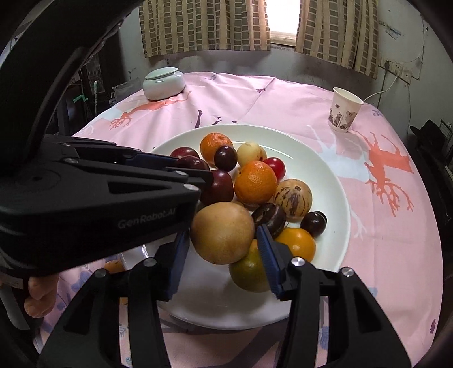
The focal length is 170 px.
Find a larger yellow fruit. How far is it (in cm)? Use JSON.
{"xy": [222, 229], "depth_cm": 10.0}
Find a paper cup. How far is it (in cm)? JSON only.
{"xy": [346, 104], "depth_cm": 24.7}
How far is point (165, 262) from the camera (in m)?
0.075
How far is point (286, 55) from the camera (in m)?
0.748
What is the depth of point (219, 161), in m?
0.188
